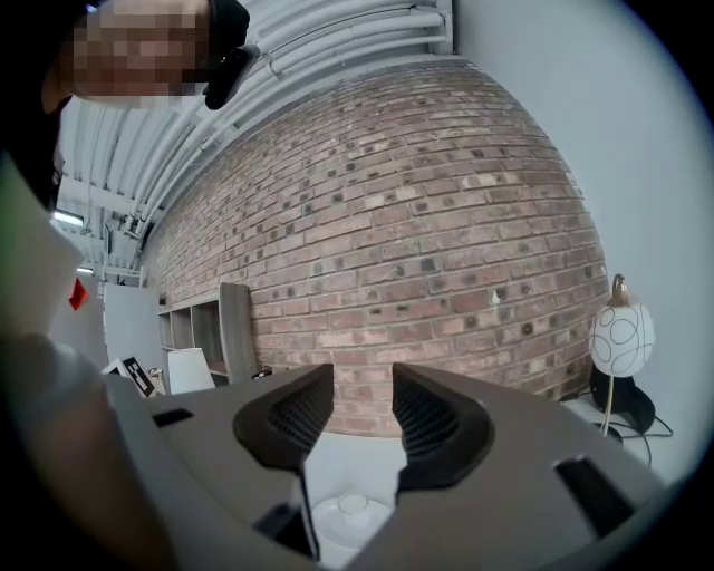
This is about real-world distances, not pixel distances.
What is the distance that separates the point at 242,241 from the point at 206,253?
0.35 m

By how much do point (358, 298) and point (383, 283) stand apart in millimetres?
84

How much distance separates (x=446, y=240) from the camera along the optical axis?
0.44 m

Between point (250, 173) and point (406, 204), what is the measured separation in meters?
0.85

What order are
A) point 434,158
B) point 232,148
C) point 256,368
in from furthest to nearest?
point 232,148, point 256,368, point 434,158

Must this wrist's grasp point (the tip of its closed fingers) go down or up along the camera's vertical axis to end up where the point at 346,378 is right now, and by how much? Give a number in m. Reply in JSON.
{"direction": "down", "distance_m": 0.243}

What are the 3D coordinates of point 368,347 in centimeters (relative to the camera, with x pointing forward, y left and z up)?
(47.4, -2.2, -18.6)

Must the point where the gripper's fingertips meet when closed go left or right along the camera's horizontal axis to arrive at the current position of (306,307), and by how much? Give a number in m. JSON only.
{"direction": "left", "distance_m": 0.176}

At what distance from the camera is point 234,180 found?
2.481ft

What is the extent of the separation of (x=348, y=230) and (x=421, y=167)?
32.3 cm

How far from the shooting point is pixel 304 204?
58.5cm

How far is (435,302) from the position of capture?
43.6cm

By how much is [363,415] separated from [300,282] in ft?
1.58

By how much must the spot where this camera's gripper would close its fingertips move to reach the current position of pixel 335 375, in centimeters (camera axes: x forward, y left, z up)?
(38.8, 7.6, -23.9)

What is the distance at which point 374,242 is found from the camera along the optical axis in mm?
497

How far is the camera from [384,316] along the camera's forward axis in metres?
0.47

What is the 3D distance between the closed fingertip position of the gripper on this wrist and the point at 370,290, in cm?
38.3

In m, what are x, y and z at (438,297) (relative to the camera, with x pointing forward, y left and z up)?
(0.435, -0.212, -0.037)

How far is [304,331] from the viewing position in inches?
21.15

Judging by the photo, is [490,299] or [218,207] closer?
[490,299]

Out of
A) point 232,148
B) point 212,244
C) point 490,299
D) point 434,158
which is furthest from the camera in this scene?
point 232,148

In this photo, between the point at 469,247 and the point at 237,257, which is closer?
the point at 469,247

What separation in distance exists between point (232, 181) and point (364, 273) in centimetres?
100.0

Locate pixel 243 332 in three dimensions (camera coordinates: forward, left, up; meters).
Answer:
(0.556, 0.450, -0.189)

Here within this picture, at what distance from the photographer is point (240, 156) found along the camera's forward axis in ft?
2.58

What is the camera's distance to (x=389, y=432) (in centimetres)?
42.7
